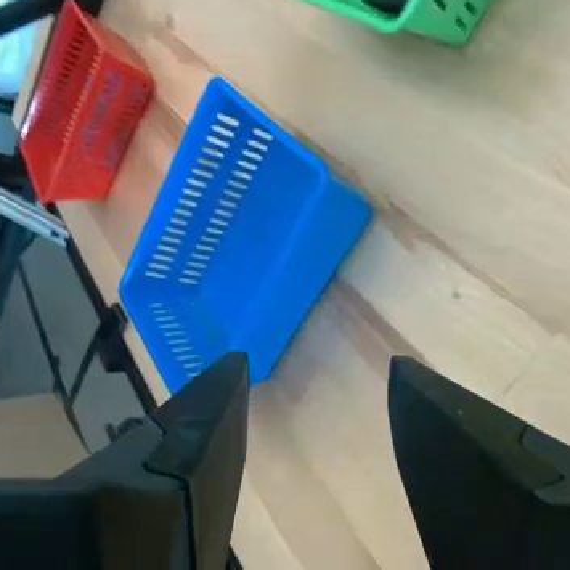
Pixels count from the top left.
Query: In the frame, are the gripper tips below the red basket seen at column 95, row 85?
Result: yes
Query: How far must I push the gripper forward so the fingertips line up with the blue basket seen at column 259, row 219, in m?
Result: 0.22 m
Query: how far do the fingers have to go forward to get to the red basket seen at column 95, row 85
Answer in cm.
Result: 34 cm
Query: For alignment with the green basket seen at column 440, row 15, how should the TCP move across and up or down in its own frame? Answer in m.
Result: right by 0.06 m, up by 0.08 m
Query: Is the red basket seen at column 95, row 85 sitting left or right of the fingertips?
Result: left
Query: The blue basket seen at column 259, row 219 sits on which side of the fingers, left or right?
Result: left
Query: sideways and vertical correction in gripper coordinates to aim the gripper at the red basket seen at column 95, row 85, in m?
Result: left by 0.15 m, up by 0.06 m
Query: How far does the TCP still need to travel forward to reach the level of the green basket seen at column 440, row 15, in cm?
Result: 14 cm
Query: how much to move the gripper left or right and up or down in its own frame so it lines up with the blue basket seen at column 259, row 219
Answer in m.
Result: left by 0.02 m, down by 0.02 m
